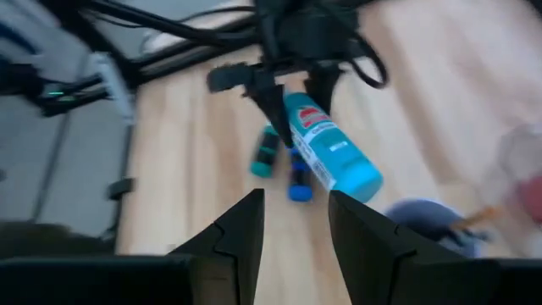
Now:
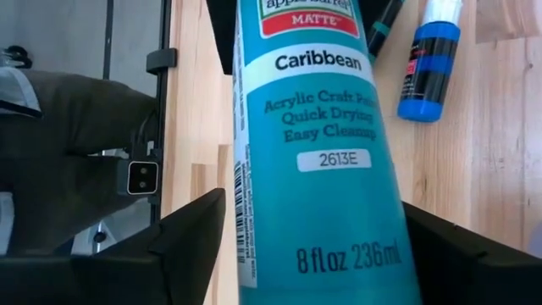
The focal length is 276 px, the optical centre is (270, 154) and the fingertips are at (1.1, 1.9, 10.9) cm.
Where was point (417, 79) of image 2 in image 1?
[294, 175]
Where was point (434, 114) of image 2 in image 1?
[308, 193]
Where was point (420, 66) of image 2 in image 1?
[294, 168]
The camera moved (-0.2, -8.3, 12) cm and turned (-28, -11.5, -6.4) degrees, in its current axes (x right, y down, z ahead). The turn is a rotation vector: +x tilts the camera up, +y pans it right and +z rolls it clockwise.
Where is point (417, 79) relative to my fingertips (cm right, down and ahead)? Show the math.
Match in image 1: (294, 175)
Lens distortion: small
Corrected for the turn = (294, 175) rotated by (28, 11.5, 6.4) degrees = (363, 37)
Shift in x = 363 - 417 = -54 px
Pixels from centre = 363 - 270 = 93 px
Depth = (focal length * move right - pixels from centre * move ahead) / shift = (276 * (-0.2) - 93 * 12) / (-54) = (-55.2 - 1116) / (-54) = -1171.2 / (-54) = 21.7 cm
Right of the camera = (x - centre x) * depth / focal length = (417 - 270) * 21.7 / 276 = 11.6 cm
Down from the camera = (y - centre y) * depth / focal length = (79 - 154) * 21.7 / 276 = -5.9 cm
From the fingertips = (right, down, depth) - fingertips = (11.6, -5.9, 21.7) - (1.1, 1.9, 10.9) = (10.5, -7.8, 10.8) cm
Is that point where the fingertips would close? no
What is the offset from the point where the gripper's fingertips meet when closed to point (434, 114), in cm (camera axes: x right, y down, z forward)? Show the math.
Match in image 1: (308, 193)
Lens distortion: small
Corrected for the turn = (308, 193) rotated by (28, 11.5, 6.4) degrees = (374, 60)
Shift in x = 374 - 434 = -60 px
Pixels from centre = 374 - 270 = 104 px
Depth = (focal length * move right - pixels from centre * move ahead) / shift = (276 * (-0.2) - 104 * 12) / (-60) = (-55.2 - 1248) / (-60) = -1303.2 / (-60) = 21.7 cm
Right of the camera = (x - centre x) * depth / focal length = (434 - 270) * 21.7 / 276 = 12.9 cm
Down from the camera = (y - centre y) * depth / focal length = (114 - 154) * 21.7 / 276 = -3.1 cm
From the fingertips = (right, down, depth) - fingertips = (12.9, -3.1, 21.7) - (1.1, 1.9, 10.9) = (11.8, -5.0, 10.8) cm
Is that point where the fingertips would close? no
